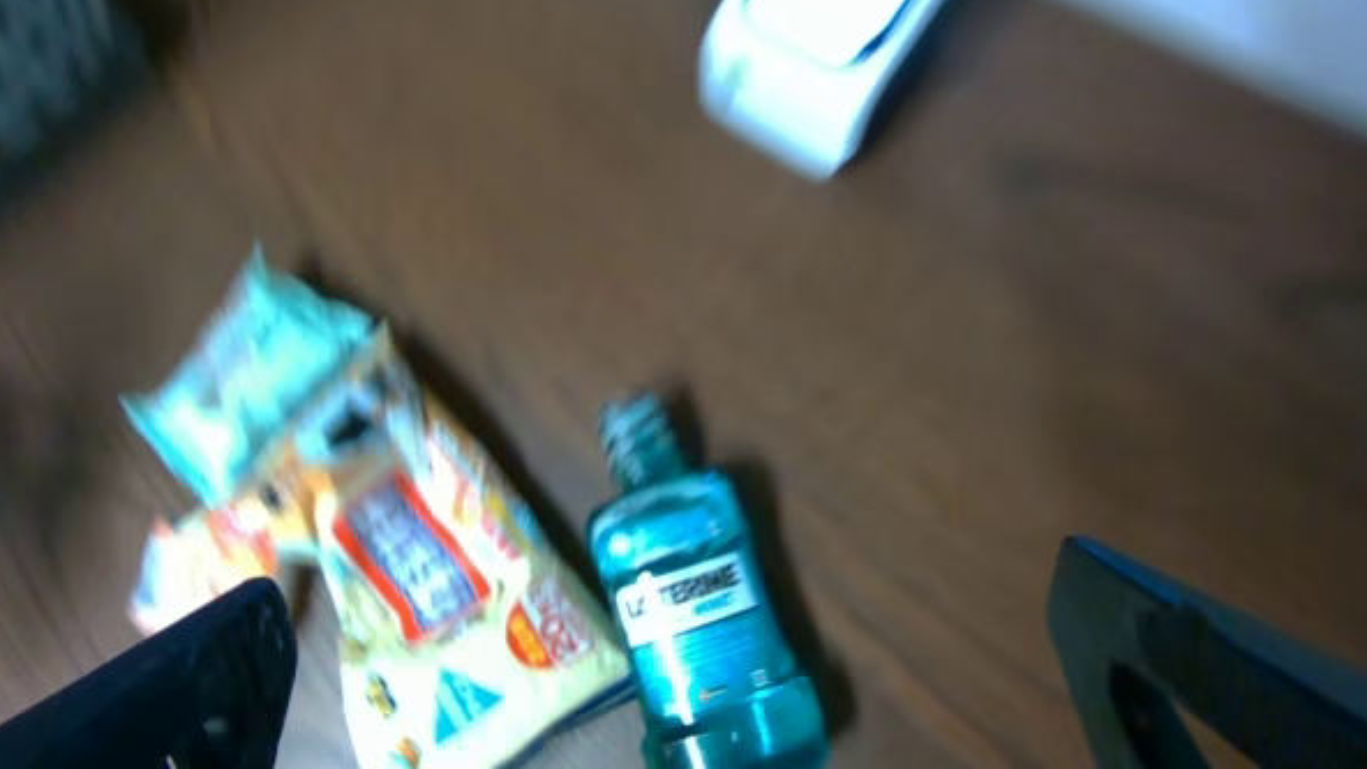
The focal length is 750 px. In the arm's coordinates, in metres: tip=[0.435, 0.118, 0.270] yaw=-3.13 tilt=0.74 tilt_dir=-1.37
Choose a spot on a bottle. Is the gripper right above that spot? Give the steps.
Bottle: pixel (700, 617)
Going straight down, the gripper lands at: (742, 593)
Error right in the image ~ -0.018 m
Error up in the image ~ -0.011 m
Image right, in the arm's axes = (cos(yaw), sin(yaw)) = (cos(-3.13), sin(-3.13)) = (-1.000, -0.012)
Image up, in the arm's axes = (-sin(yaw), cos(yaw)) = (0.012, -1.000)
Move = error right * image right + error up * image up = -0.018 * (-1.000, -0.012) + (-0.011) * (0.012, -1.000) = (0.018, 0.011) m
Target = tip + move = (0.435, 0.118) + (0.018, 0.011) = (0.453, 0.129) m
Length of the move = sqrt(0.018**2 + 0.011**2) = 0.021 m
Lined up (within 0.02 m)? 0.021 >= 0.02, so no
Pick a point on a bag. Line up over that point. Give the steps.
Bag: pixel (435, 585)
Going straight down, the gripper lands at: (742, 593)
Error right in the image ~ -0.142 m
Error up in the image ~ 0.002 m
Image right, in the arm's axes = (cos(yaw), sin(yaw)) = (cos(-3.13), sin(-3.13)) = (-1.000, -0.012)
Image up, in the arm's axes = (-sin(yaw), cos(yaw)) = (0.012, -1.000)
Move = error right * image right + error up * image up = -0.142 * (-1.000, -0.012) + 0.002 * (0.012, -1.000) = (0.142, 0.000) m
Target = tip + move = (0.435, 0.118) + (0.142, 0.000) = (0.577, 0.118) m
Length of the move = sqrt(0.142**2 + 0.000**2) = 0.142 m
Lined up already (within 0.02 m)? 0.142 >= 0.02, so no
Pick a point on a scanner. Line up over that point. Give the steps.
Scanner: pixel (841, 21)
Going straight down, the gripper lands at: (742, 593)
Error right in the image ~ 0.055 m
Error up in the image ~ 0.247 m
Image right, in the arm's axes = (cos(yaw), sin(yaw)) = (cos(-3.13), sin(-3.13)) = (-1.000, -0.012)
Image up, in the arm's axes = (-sin(yaw), cos(yaw)) = (0.012, -1.000)
Move = error right * image right + error up * image up = 0.055 * (-1.000, -0.012) + 0.247 * (0.012, -1.000) = (-0.052, -0.248) m
Target = tip + move = (0.435, 0.118) + (-0.052, -0.248) = (0.383, -0.130) m
Length of the move = sqrt((-0.052)**2 + (-0.248)**2) = 0.253 m
Lined up already (within 0.02 m)? 0.253 >= 0.02, so no
